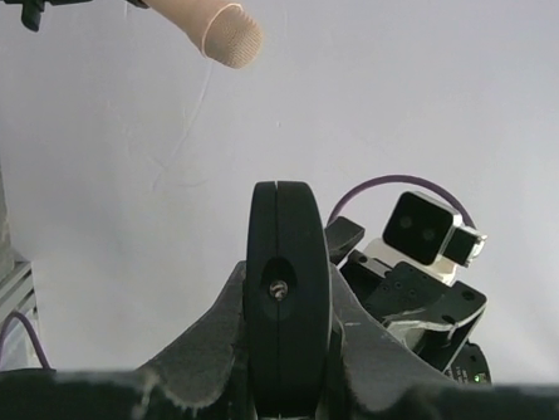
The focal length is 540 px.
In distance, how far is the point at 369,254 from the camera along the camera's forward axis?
0.374 metres

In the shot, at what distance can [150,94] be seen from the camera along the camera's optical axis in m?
0.744

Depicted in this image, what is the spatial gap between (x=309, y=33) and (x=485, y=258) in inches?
17.40

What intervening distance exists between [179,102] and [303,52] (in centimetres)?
18.6

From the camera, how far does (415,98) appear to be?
77.4 cm

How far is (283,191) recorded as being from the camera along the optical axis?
98 millimetres

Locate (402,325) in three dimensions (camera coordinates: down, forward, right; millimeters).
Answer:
(56, 261, 60)

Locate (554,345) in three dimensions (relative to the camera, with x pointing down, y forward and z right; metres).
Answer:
(0.229, 0.902, 0.466)

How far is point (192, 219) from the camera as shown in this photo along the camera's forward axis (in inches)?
31.36

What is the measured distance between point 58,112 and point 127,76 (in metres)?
0.106

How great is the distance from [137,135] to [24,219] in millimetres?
201

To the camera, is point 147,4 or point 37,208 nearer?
point 147,4

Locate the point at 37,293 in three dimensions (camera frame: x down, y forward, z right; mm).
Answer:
(123, 808, -357)

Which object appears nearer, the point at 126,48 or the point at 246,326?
the point at 246,326

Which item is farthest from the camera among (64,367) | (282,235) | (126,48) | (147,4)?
(64,367)

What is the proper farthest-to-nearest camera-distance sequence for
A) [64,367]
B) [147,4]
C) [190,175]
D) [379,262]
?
[64,367] → [190,175] → [147,4] → [379,262]

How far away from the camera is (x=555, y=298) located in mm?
878

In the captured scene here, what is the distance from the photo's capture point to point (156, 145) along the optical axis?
76.3 centimetres

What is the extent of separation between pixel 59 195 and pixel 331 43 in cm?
43.6

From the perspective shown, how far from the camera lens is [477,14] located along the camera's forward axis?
2.455 ft

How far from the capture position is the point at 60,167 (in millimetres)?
758

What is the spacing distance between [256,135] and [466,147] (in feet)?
1.026

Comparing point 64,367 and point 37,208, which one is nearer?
point 37,208
